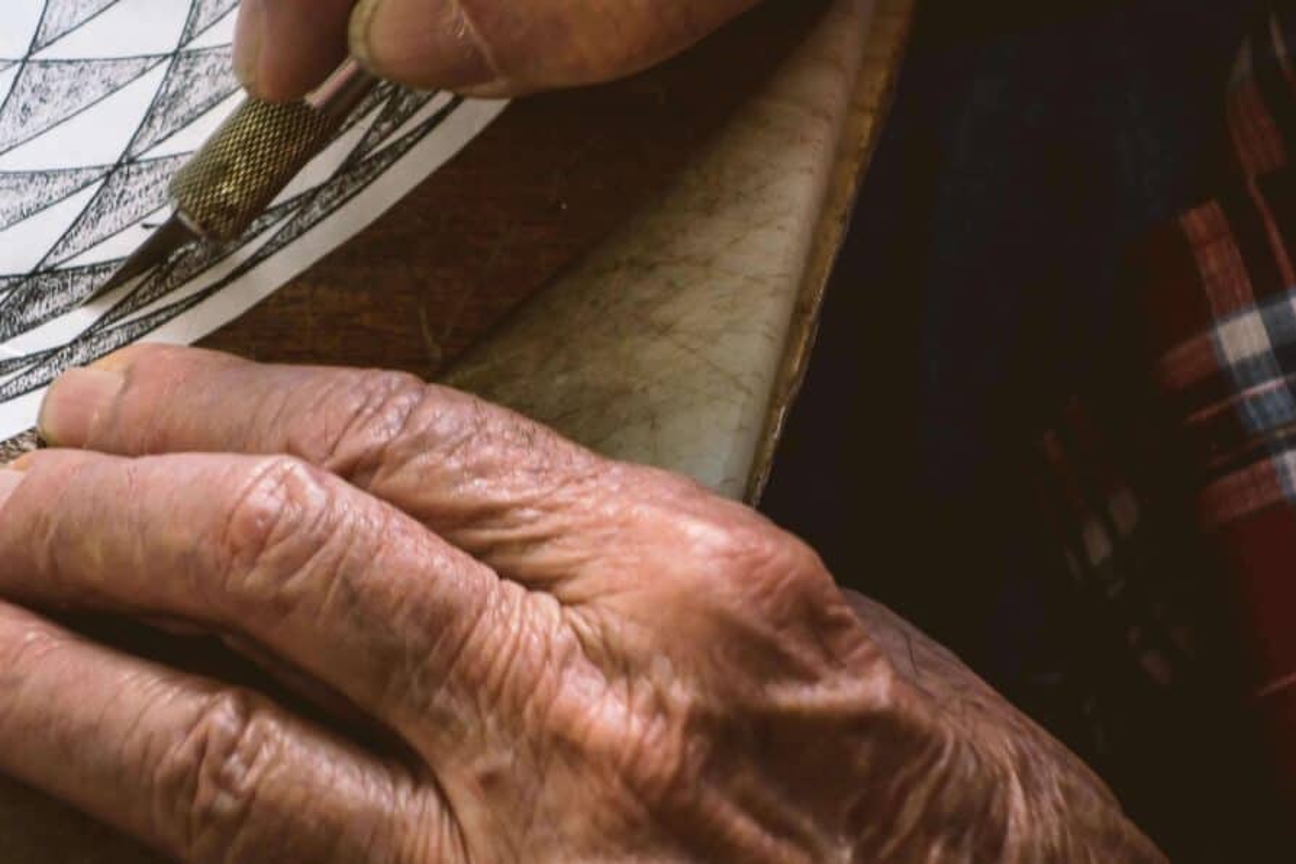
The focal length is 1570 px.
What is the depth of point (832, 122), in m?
0.219
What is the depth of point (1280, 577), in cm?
22.1
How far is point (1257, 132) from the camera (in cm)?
23.3
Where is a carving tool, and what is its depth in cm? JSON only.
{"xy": [248, 167], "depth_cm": 20.5}
